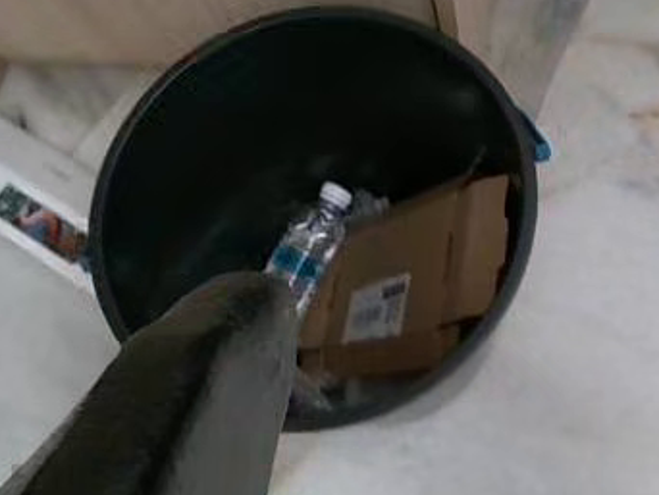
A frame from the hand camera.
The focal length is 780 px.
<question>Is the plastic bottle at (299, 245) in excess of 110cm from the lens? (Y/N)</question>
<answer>N</answer>
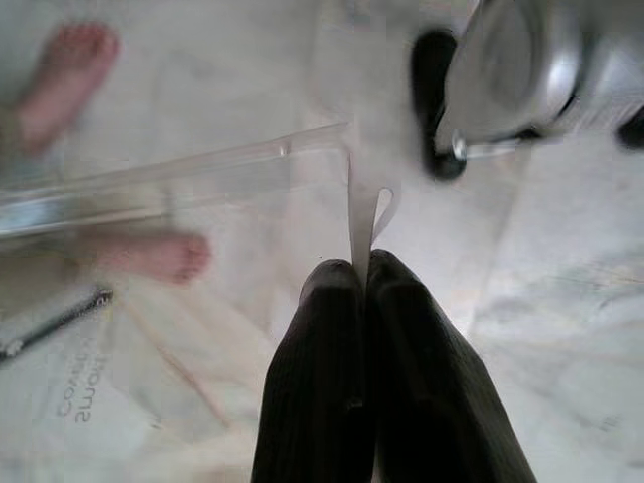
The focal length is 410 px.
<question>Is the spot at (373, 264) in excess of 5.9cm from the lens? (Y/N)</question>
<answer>Y</answer>
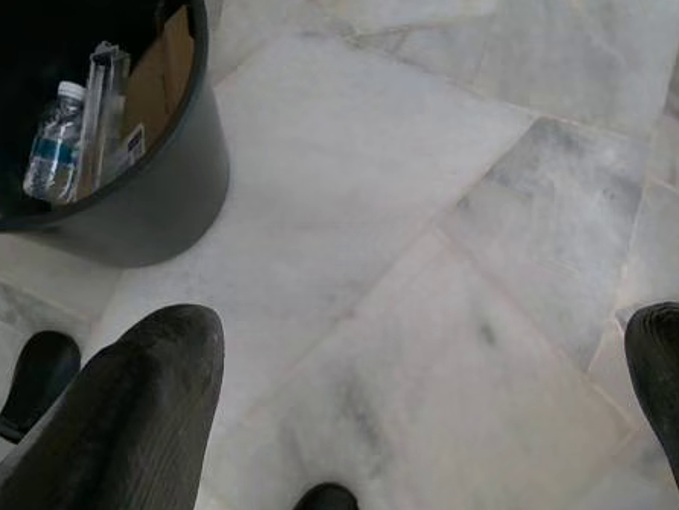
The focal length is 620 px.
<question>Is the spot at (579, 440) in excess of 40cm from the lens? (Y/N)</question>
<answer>Y</answer>
